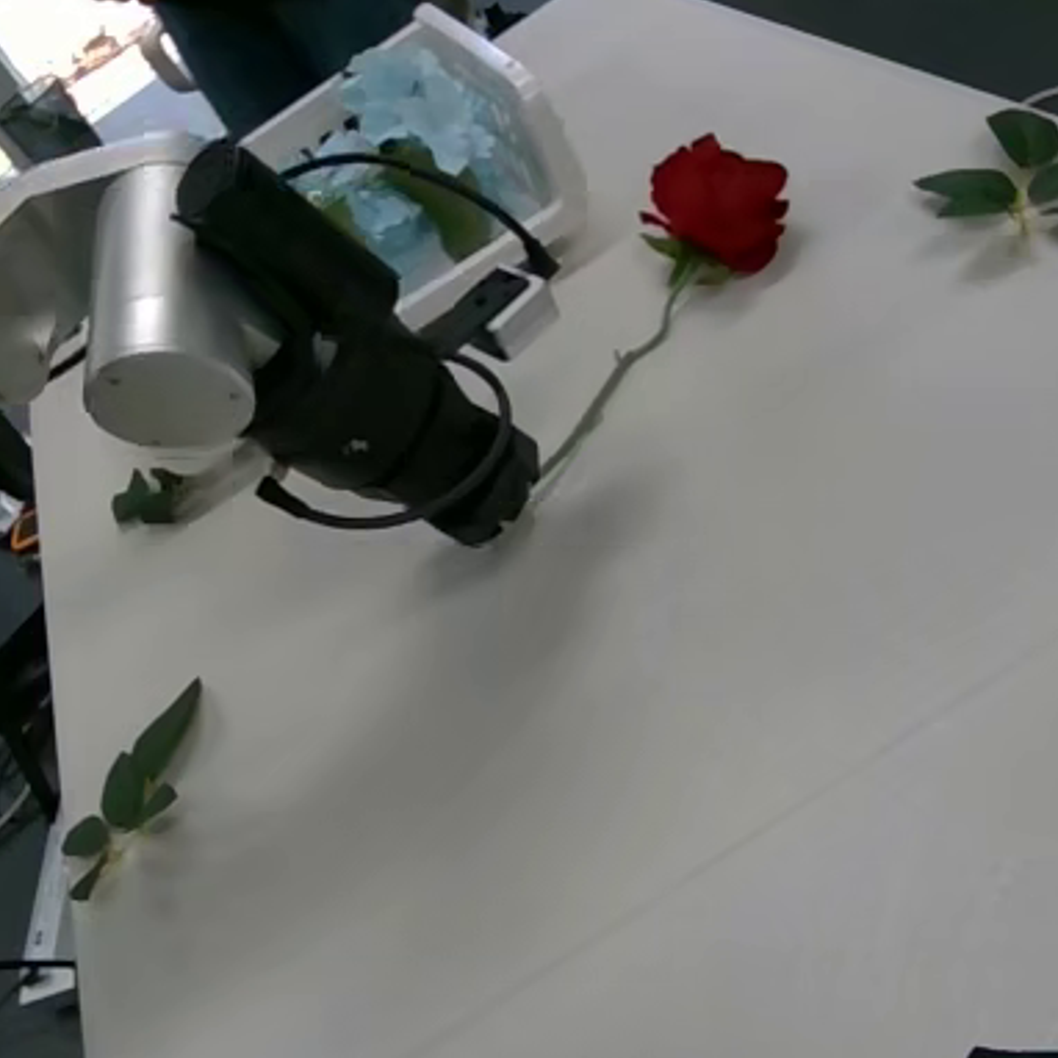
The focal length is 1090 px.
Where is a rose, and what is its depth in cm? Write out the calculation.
Location: (715, 203)
Opposite edges: (652, 173), (781, 229)
Span in the image = √((781 − 652)² + (229 − 173)²) = 141 px
Actual span ≈ 9.3 cm
Depth = focal length × actual span / span in the image = 1090 × 9.3 / 141 = 71.9 cm
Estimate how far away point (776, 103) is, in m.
0.787
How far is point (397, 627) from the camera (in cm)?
62.5
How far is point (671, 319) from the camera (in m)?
0.687
